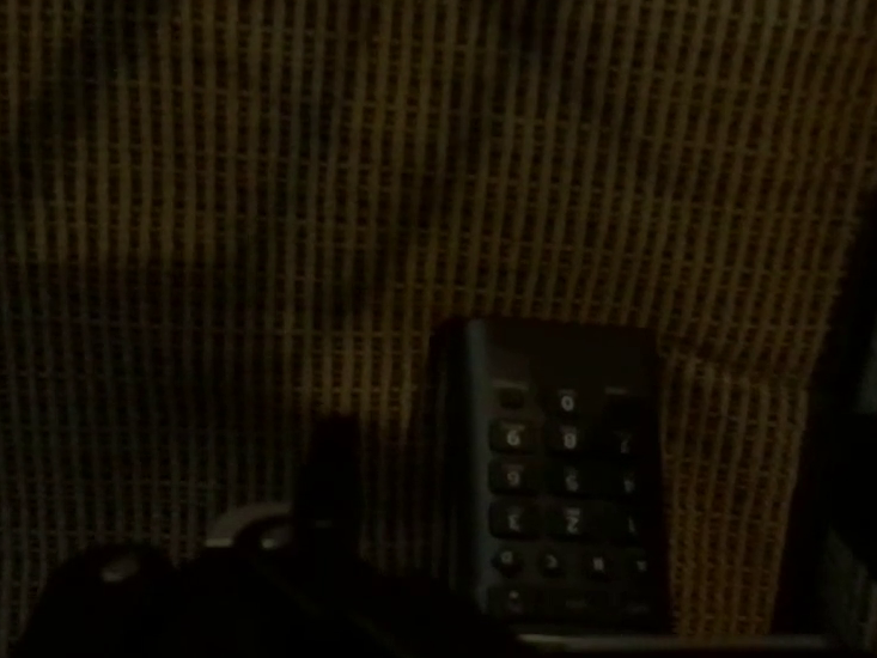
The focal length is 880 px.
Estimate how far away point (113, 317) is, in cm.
22.0
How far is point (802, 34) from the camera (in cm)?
20.0
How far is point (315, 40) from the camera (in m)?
0.201
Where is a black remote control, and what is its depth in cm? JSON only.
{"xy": [549, 383], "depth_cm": 20.7}
